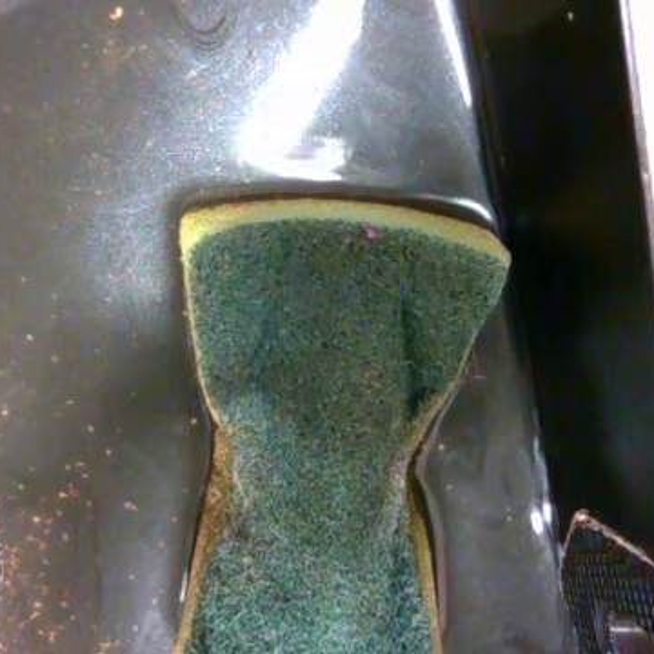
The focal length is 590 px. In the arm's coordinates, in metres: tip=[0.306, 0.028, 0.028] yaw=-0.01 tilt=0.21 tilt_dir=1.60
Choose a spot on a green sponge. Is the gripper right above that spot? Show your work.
Green sponge: pixel (329, 402)
Where the gripper would land: (278, 498)
Error right in the picture ≈ 0.009 m
Error up in the picture ≈ 0.018 m
Picture right, in the arm's axes = (cos(yaw), sin(yaw)) = (cos(-0.01), sin(-0.01)) = (1.000, -0.010)
Picture up, in the arm's axes = (-sin(yaw), cos(yaw)) = (0.010, 1.000)
Move = error right * picture right + error up * picture up = 0.009 * (1.000, -0.010) + 0.018 * (0.010, 1.000) = (0.009, 0.018) m
New position = tip + move = (0.306, 0.028) + (0.009, 0.018) = (0.315, 0.046) m
Distance to move = sqrt(0.009^2 + 0.018^2) = 0.02012 m
Lined up (within 0.02 m)? 0.02012 >= 0.02, so no
